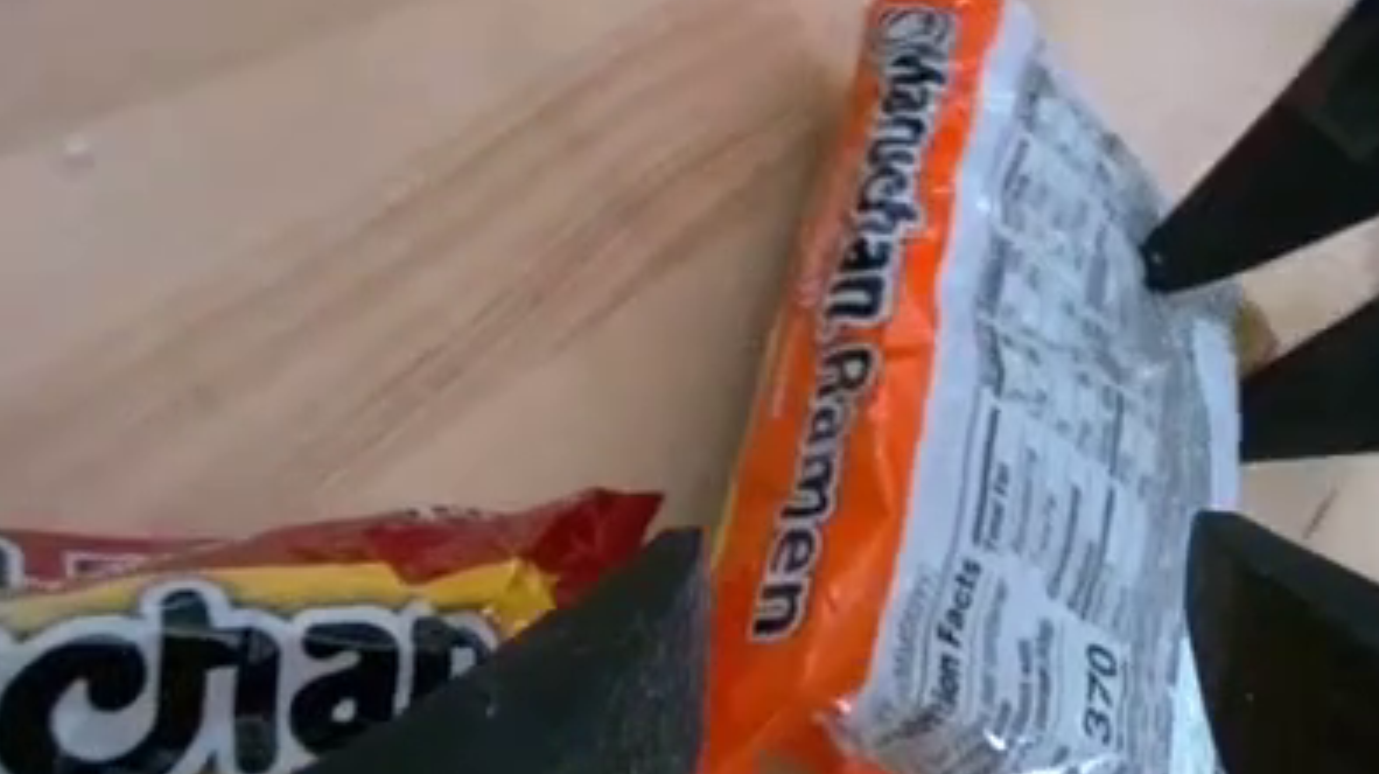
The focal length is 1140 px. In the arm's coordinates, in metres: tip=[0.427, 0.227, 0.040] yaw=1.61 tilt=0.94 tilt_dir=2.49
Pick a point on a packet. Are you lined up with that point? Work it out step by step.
Packet: pixel (988, 439)
Going straight down, the gripper lands at: (780, 614)
Offset right in the image ≈ 0.032 m
Offset up in the image ≈ 0.026 m
Image right, in the arm's axes = (cos(yaw), sin(yaw)) = (cos(1.61), sin(1.61)) = (-0.039, 0.999)
Image up, in the arm's axes = (-sin(yaw), cos(yaw)) = (-0.999, -0.039)
Move = offset right × image right + offset up × image up = 0.032 × (-0.039, 0.999) + 0.026 × (-0.999, -0.039) = (-0.027, 0.031) m
Target = tip + move = (0.427, 0.227) + (-0.027, 0.031) = (0.400, 0.258) m
Distance to move = √((-0.027)² + 0.031²) = 0.041 m
Lined up (within 0.02 m)? 0.041 ≥ 0.02, so no
